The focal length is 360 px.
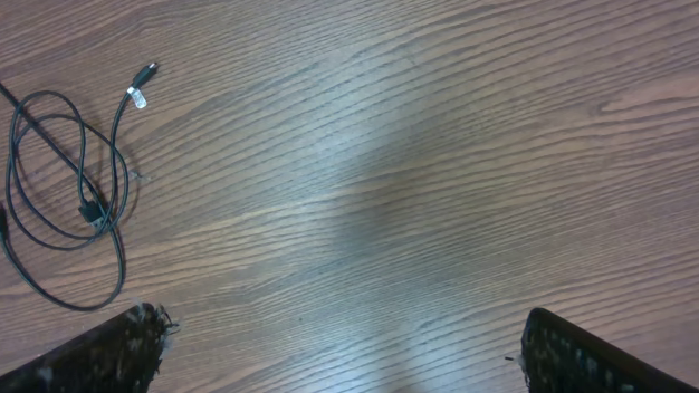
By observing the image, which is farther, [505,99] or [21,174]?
[21,174]

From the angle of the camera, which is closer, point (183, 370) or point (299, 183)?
point (299, 183)

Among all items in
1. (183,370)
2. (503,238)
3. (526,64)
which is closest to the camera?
(526,64)

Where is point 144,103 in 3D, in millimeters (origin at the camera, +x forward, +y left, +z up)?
(359, 205, 93)

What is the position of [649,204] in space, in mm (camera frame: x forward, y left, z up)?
(355, -296, -8)

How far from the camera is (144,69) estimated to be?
0.350m

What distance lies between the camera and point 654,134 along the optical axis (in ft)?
1.131

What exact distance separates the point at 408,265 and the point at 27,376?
1.105 feet

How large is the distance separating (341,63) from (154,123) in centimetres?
19.7

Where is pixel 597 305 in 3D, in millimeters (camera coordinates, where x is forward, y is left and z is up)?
(373, -257, -113)

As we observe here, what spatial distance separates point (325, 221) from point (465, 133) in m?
0.163

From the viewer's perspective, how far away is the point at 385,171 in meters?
0.360

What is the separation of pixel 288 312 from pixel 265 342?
0.044 metres

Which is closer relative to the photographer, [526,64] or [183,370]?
[526,64]

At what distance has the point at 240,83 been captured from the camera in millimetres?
352

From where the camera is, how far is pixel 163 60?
35.2cm

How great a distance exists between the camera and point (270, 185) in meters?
0.367

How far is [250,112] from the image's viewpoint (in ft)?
1.168

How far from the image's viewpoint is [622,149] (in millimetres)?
348

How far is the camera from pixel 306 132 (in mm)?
357

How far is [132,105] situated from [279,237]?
0.652 ft

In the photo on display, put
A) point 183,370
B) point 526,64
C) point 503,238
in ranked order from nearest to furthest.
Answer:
point 526,64 → point 503,238 → point 183,370

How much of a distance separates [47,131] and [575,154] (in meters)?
0.531
